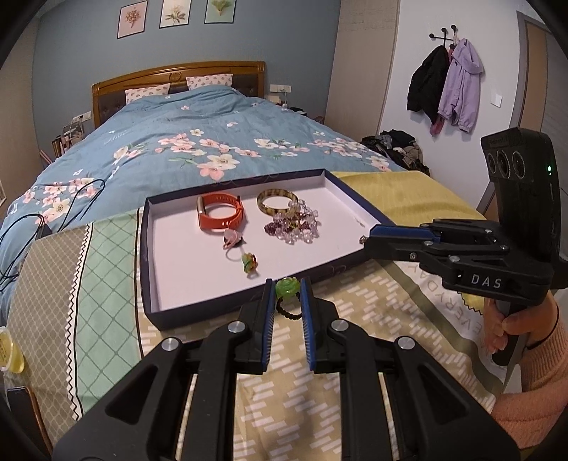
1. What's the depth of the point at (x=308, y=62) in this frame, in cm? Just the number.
196.9
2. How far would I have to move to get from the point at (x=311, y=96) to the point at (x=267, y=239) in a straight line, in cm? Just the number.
258.6
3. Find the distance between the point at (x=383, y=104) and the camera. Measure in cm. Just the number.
167.7
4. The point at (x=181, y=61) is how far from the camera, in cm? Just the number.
145.7
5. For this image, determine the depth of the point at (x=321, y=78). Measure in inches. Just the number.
84.5
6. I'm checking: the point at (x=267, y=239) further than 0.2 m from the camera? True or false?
true
